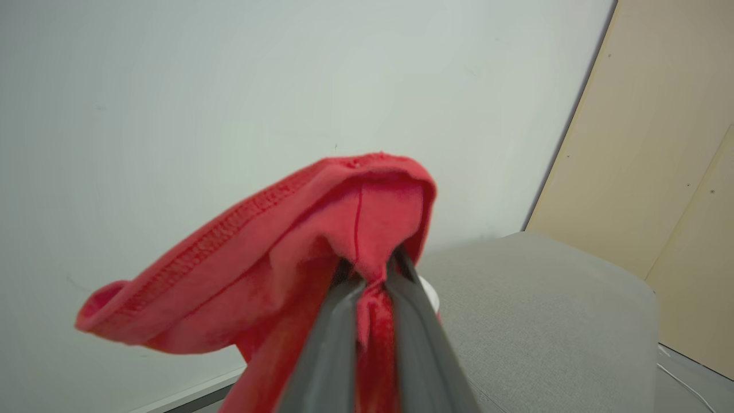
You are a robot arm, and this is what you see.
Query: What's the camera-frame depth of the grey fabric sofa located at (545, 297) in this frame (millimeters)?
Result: 681
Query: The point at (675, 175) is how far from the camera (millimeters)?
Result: 912
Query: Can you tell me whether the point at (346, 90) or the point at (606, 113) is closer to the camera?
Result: point at (346, 90)
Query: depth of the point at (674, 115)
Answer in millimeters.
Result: 894
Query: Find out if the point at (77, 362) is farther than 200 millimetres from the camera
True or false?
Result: True
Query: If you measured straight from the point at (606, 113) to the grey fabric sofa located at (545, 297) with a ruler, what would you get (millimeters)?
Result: 860
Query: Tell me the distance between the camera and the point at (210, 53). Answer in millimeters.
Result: 385
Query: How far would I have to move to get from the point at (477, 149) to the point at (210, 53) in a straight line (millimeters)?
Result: 809
